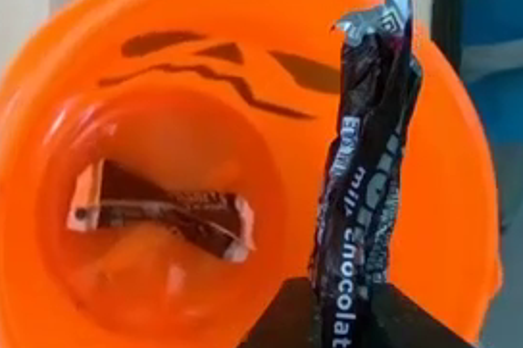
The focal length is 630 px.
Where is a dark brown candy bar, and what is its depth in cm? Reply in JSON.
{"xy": [118, 198], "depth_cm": 24.3}
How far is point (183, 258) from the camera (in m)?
0.266
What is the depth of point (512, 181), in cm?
141.3
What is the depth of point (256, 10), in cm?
18.3
